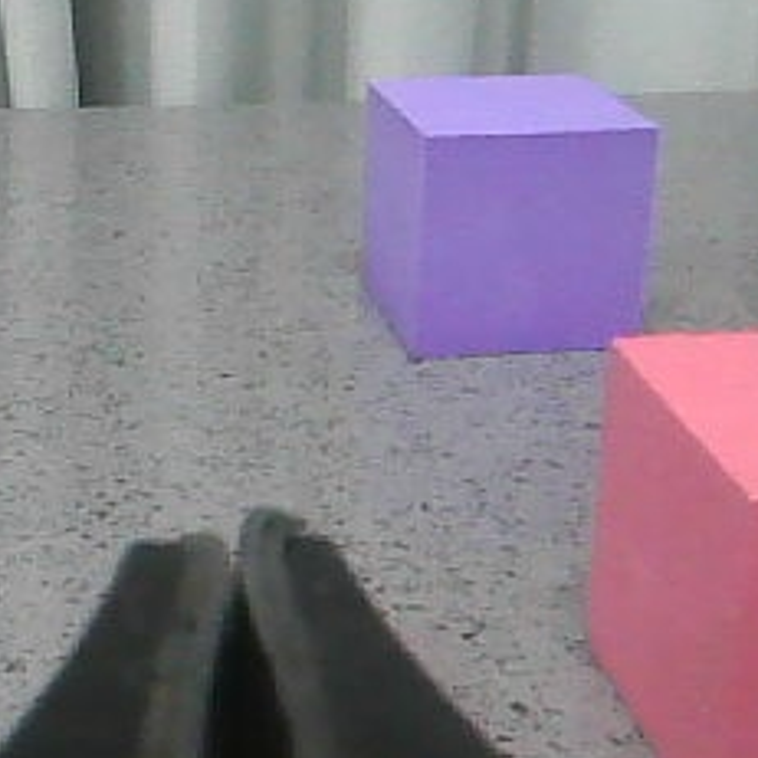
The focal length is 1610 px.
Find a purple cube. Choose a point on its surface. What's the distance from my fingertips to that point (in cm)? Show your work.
Where the fingertips would meet: at (219, 738), depth ≈ 11.6 cm
Purple cube: at (510, 182), depth ≈ 40.4 cm
Ahead = object depth - fingertip depth = 40.4 - 11.6 = 28.8 cm
Right of the fingertips ≈ 7.2 cm
Down from the fingertips ≈ -5.7 cm
Straight-line distance = √(ahead² + right² + down²) = √(28.8² + 7.2² + (-5.7)²) = 30.2 cm
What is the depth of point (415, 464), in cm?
36.4
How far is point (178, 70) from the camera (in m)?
0.65
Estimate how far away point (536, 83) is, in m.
0.45
